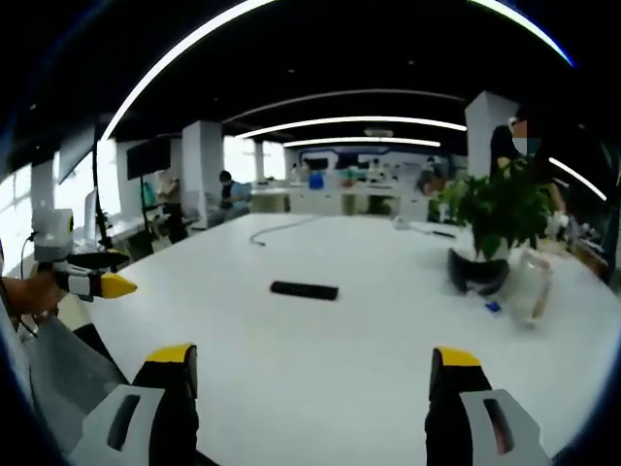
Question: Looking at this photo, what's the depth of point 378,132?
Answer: 4.83 metres

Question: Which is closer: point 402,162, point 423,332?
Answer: point 423,332

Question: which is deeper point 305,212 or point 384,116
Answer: point 384,116

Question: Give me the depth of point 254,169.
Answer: 5.48 metres

